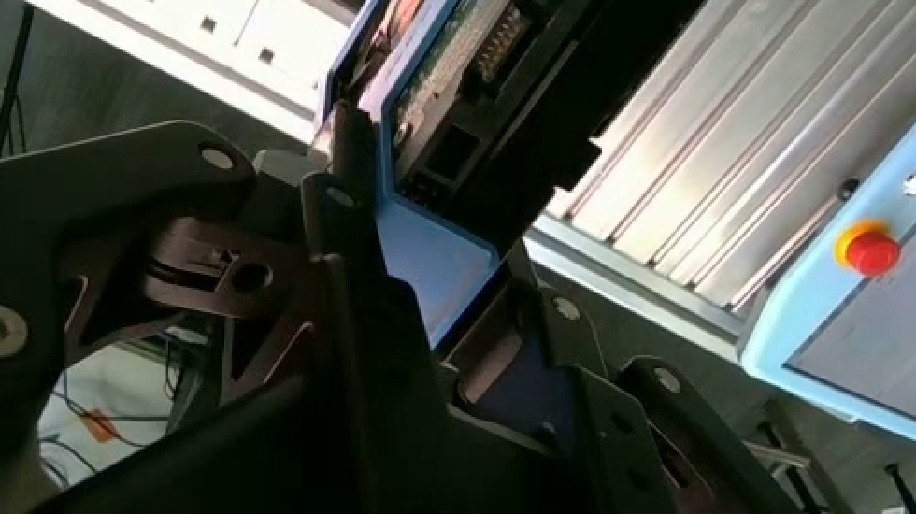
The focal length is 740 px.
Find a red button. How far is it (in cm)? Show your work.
Position in the image: (870, 249)
Opposite edges: (849, 268), (889, 228)
Size in the image = sqrt((889 - 849)^2 + (268 - 228)^2) = 57 px
True size ≈ 3.8 cm
Distance = focal length * true size / size in the image = 740 * 3.8 / 57 = 49.3 cm
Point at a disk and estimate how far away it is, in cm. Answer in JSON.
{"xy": [513, 8], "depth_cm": 11.8}
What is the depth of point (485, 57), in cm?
12.3
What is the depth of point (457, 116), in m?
0.125
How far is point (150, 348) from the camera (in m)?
1.417
